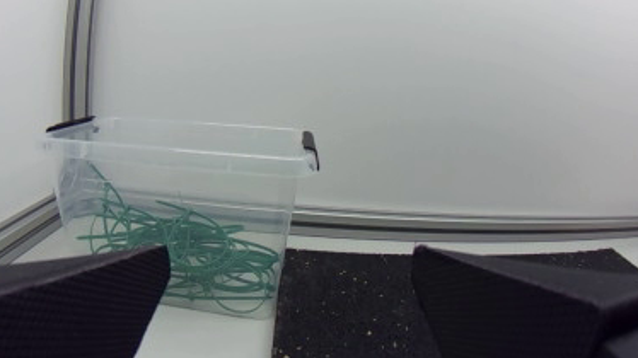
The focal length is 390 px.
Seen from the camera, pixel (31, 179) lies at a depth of 18.4 in.
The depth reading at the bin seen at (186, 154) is 12.1 in.
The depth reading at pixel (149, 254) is 3.9 in.
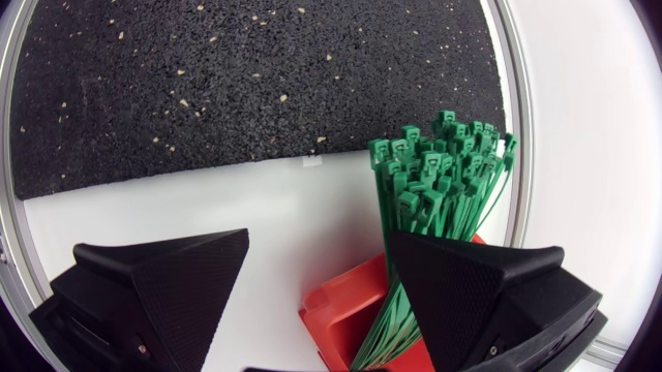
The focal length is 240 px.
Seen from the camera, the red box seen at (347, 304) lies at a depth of 4.8 in.
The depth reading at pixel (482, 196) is 4.7 in.
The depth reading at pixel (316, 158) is 6.8 in.
